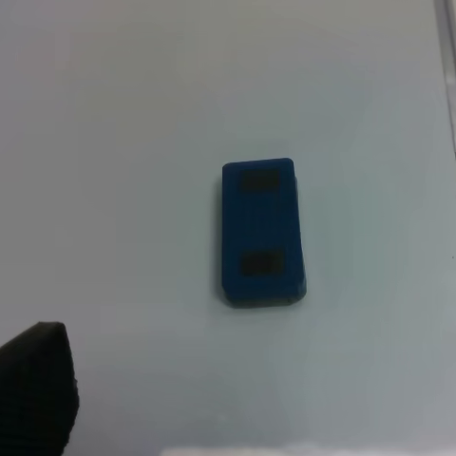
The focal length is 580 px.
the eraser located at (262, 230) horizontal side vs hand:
left
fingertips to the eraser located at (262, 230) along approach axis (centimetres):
26.9
